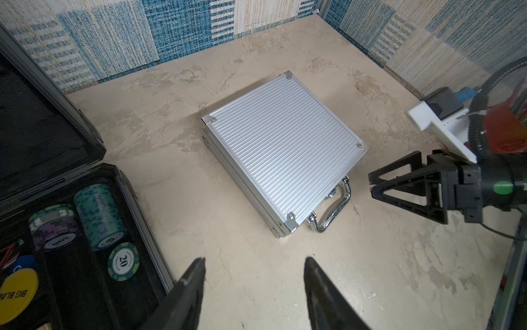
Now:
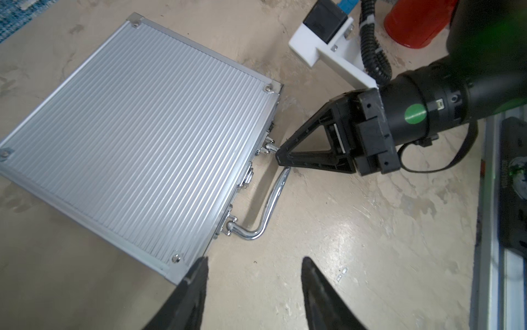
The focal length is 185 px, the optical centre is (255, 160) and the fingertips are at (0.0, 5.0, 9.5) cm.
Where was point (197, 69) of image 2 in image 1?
[319, 116]
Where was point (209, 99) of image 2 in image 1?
[323, 136]
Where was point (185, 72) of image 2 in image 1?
[312, 116]
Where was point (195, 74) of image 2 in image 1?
[317, 119]
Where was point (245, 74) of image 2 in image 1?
[347, 131]
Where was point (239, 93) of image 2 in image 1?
[341, 141]
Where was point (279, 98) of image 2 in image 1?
[363, 155]
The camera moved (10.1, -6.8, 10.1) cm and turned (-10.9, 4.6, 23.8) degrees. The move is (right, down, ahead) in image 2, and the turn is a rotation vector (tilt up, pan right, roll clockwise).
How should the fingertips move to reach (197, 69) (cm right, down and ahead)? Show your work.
Match in image 1: (319, 116)
Lens distortion: small
Without the rotation = (319, 116) rotated by (10.9, -4.6, -23.8) degrees = (276, 58)
Parallax in x = 276 - 197 = 79 px
Pixels from centre = 276 - 255 = 21 px
Depth = (focal length × move right - pixels from centre × move ahead) / parallax = (185 × 10.1 - 21 × 10.1) / 79 = (1868.5 - 212.1) / 79 = 1656.4 / 79 = 21.0 cm
Right of the camera ≈ -6.6 cm
Down from the camera ≈ -9.7 cm
From the fingertips = (right, down, depth) - fingertips = (-6.6, -9.7, 21.0) - (0.0, 5.0, 9.5) = (-6.6, -14.7, 11.5) cm
Between the fingers? no
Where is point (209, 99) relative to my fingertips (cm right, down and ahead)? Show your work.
Match in image 1: (323, 136)
Lens distortion: small
Without the rotation = (323, 136) rotated by (10.9, -4.6, -23.8) degrees = (287, 77)
Parallax in x = 287 - 209 = 78 px
Pixels from centre = 287 - 255 = 32 px
Depth = (focal length × move right - pixels from centre × move ahead) / parallax = (185 × 10.1 - 32 × 10.1) / 78 = (1868.5 - 323.2) / 78 = 1545.3 / 78 = 19.8 cm
Right of the camera ≈ -5.0 cm
Down from the camera ≈ -6.2 cm
From the fingertips = (right, down, depth) - fingertips = (-5.0, -6.2, 19.8) - (0.0, 5.0, 9.5) = (-5.0, -11.2, 10.3) cm
Between the fingers? no
